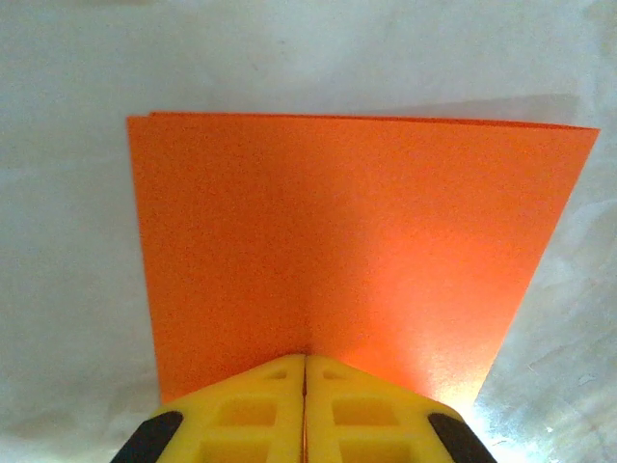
[request] Find the distance between the spot at <533, 284> and the camera. Measure in centimetres. Reply in plain English.
[reply] I'd estimate 11.9 centimetres.
[request] Can you tell how far the spot at <394, 136> is from the camera? Measure in centimetres. Reply in plain English.
[reply] It's 7.1 centimetres away.
[request] In terms of depth, which comes first from the camera: the spot at <164, 249> or the spot at <595, 292>? Reply in plain English.
[reply] Looks like the spot at <164, 249>.
[request] dist the spot at <266, 380> to the spot at <171, 275>? Measure in centimetres. Reply in plain English.
[reply] approx 2.8 centimetres
[request] distance camera the spot at <171, 275>
Measure in centimetres. Reply in plain English.
[reply] 6.7 centimetres.
[request] Compute the depth of the spot at <266, 380> in camera coordinates. Measure in centimetres. Reply in plain English.
[reply] The depth is 7.6 centimetres.
